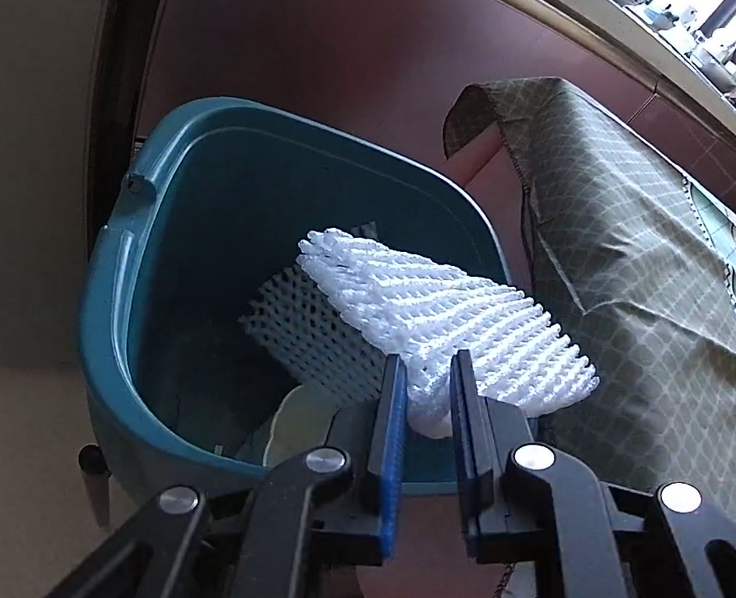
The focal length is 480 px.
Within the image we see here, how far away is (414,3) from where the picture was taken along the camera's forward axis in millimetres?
414

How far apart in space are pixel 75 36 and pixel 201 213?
209mm

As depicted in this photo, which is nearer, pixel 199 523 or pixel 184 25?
pixel 199 523

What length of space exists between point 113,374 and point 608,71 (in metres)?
0.686

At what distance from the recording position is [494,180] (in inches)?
15.32

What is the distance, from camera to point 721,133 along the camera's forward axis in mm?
775

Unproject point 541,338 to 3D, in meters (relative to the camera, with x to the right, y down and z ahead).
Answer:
(0.061, 0.015, 0.161)

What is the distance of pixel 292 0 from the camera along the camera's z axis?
0.383 metres

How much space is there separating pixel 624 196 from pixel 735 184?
1.188 meters

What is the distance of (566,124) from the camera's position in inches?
12.62

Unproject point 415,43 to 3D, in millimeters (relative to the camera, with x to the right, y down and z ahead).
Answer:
(46, -273, 459)

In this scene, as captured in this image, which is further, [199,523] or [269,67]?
[269,67]

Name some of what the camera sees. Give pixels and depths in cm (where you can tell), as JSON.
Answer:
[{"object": "foam net", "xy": [459, 335]}, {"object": "bin", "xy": [296, 211], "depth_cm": 26.3}]

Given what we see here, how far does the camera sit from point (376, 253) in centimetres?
16.6

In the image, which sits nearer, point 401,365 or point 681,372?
point 401,365

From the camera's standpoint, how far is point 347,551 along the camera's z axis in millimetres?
70

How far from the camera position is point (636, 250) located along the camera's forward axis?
0.237 metres

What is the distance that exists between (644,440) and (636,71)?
0.633 meters
